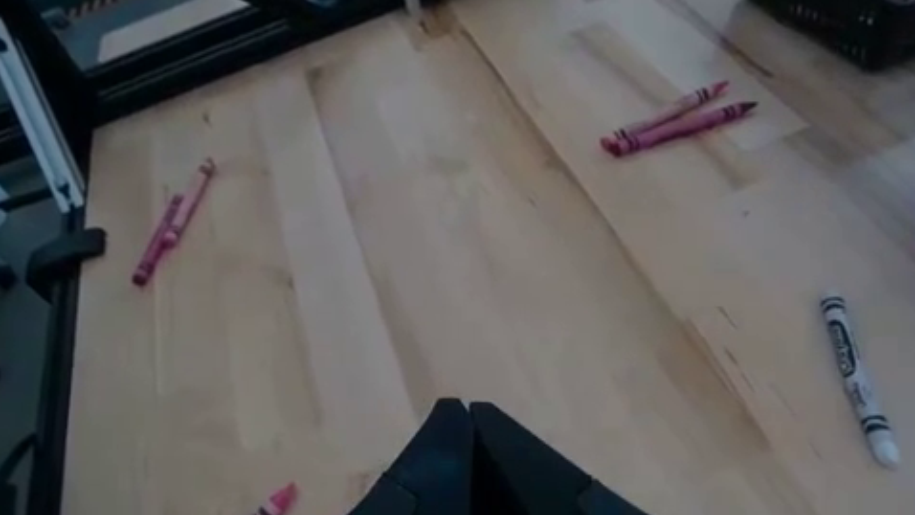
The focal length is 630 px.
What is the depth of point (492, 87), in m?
0.458
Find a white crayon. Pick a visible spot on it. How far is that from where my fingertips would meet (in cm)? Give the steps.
Where the fingertips would meet: at (472, 424), depth ≈ 10.9 cm
White crayon: at (877, 429), depth ≈ 25.2 cm
Ahead = object depth - fingertip depth = 25.2 - 10.9 = 14.3 cm
Right of the fingertips ≈ 18.0 cm
Down from the fingertips ≈ 2.7 cm
Straight-line distance = √(ahead² + right² + down²) = √(14.3² + 18.0² + 2.7²) = 23.1 cm
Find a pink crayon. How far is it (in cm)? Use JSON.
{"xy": [274, 508], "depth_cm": 29.6}
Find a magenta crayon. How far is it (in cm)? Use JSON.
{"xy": [716, 90], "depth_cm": 39.4}
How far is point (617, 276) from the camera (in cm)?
33.3
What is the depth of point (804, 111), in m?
0.371
